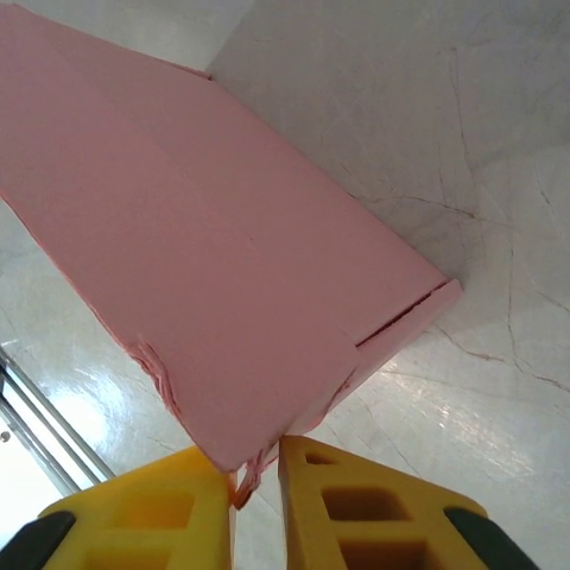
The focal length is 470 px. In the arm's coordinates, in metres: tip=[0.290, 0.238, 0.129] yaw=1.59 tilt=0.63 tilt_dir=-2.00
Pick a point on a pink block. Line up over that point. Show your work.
Pink block: pixel (226, 261)
Going straight down, the gripper lands at: (416, 322)
Error right in the picture ≈ -0.013 m
Error up in the picture ≈ 0.038 m
Picture right, in the arm's axes = (cos(yaw), sin(yaw)) = (cos(1.59), sin(1.59)) = (-0.019, 1.000)
Picture up, in the arm's axes = (-sin(yaw), cos(yaw)) = (-1.000, -0.019)
Move = error right × picture right + error up × picture up = -0.013 × (-0.019, 1.000) + 0.038 × (-1.000, -0.019) = (-0.038, -0.014) m
New position = tip + move = (0.290, 0.238) + (-0.038, -0.014) = (0.252, 0.224) m
Distance to move = √((-0.038)² + (-0.014)²) = 0.040 m
Lined up to begin with (within 0.02 m)? 0.040 ≥ 0.02, so no
